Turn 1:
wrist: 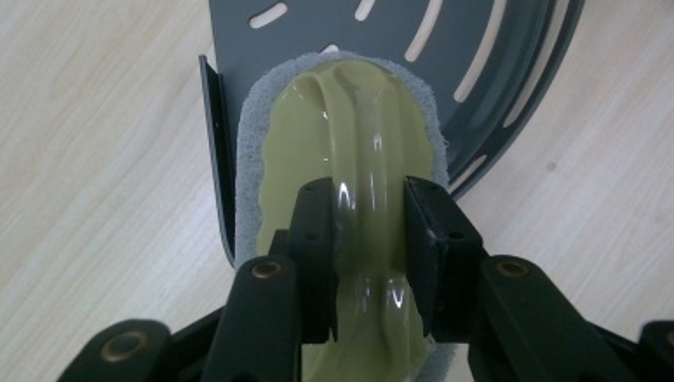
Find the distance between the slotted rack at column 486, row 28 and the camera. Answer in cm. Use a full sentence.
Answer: In camera coordinates, the slotted rack at column 486, row 28 has a depth of 23.9cm.
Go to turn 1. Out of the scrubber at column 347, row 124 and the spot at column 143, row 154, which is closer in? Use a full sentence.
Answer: Of the scrubber at column 347, row 124 and the spot at column 143, row 154, the one in front from the camera's view is the scrubber at column 347, row 124.
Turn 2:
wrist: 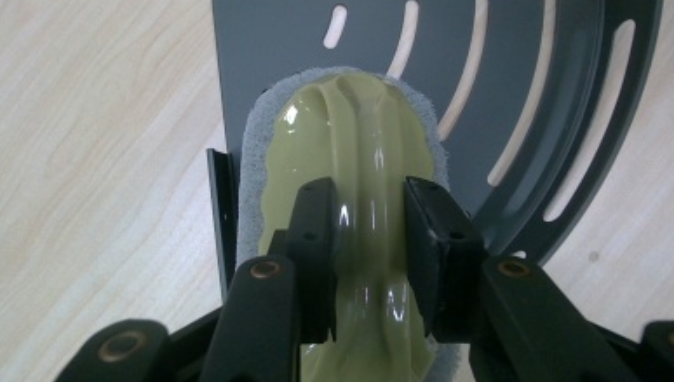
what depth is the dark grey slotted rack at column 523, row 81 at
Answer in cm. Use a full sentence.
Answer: Along the camera's viewing axis, the dark grey slotted rack at column 523, row 81 is 21.6cm out.
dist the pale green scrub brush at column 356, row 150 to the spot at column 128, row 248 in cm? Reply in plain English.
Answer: Straight-line distance, the pale green scrub brush at column 356, row 150 to the spot at column 128, row 248: 16.7cm.
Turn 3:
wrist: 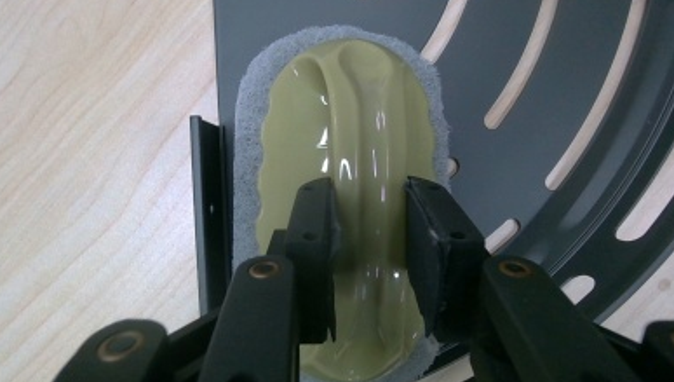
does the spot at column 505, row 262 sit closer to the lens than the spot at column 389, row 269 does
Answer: yes
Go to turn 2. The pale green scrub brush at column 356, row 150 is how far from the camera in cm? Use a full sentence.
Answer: The depth of the pale green scrub brush at column 356, row 150 is 10.3cm.
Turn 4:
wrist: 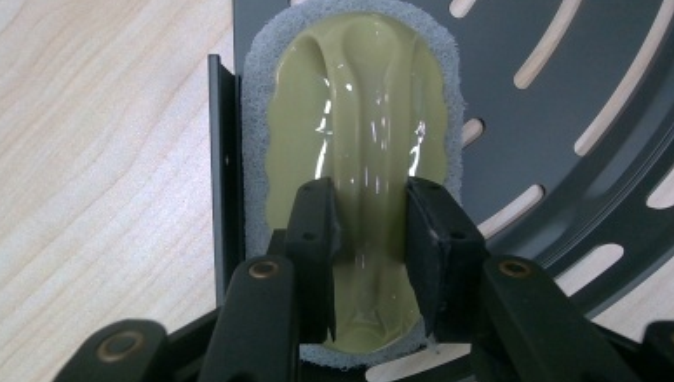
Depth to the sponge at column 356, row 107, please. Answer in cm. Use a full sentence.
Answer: From the viewpoint of this photo, the sponge at column 356, row 107 is 10.0cm away.
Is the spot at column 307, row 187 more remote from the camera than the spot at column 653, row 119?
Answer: no
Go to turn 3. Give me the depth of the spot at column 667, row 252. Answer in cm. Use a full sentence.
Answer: The camera sees the spot at column 667, row 252 at a depth of 13.7cm.
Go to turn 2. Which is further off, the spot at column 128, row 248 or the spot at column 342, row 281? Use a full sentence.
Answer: Looking at the spot at column 128, row 248 and the spot at column 342, row 281, the one further back is the spot at column 128, row 248.
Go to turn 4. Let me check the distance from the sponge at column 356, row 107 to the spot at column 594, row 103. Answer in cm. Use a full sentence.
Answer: The sponge at column 356, row 107 and the spot at column 594, row 103 are 12.5cm apart.
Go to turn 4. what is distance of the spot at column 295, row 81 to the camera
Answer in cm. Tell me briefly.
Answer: The spot at column 295, row 81 sits 11.2cm from the camera.
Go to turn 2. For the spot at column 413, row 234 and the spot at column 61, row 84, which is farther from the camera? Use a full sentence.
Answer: In terms of distance to the camera, between the spot at column 413, row 234 and the spot at column 61, row 84 the larger belongs to the spot at column 61, row 84.
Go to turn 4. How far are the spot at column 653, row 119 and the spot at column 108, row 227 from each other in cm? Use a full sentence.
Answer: Taking depth into account, the spot at column 653, row 119 and the spot at column 108, row 227 are 23.8cm apart.
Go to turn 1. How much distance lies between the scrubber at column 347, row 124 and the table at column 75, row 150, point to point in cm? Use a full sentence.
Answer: The vector from the scrubber at column 347, row 124 to the table at column 75, row 150 has a length of 20.3cm.
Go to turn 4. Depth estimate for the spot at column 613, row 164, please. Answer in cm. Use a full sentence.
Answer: Looking through the camera, the spot at column 613, row 164 is about 16.6cm away.
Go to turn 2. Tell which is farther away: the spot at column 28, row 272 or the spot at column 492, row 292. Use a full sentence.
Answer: Measured from the camera, the farther of the spot at column 28, row 272 and the spot at column 492, row 292 is the spot at column 28, row 272.
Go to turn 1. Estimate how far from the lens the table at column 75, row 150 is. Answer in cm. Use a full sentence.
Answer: The table at column 75, row 150 is at a depth of 22.6cm.
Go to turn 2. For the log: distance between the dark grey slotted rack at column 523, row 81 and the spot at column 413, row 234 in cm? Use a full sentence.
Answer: The segment joining the dark grey slotted rack at column 523, row 81 and the spot at column 413, row 234 has a length of 16.8cm.
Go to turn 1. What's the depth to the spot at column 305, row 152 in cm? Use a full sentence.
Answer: The scene depth at the spot at column 305, row 152 is 11.3cm.
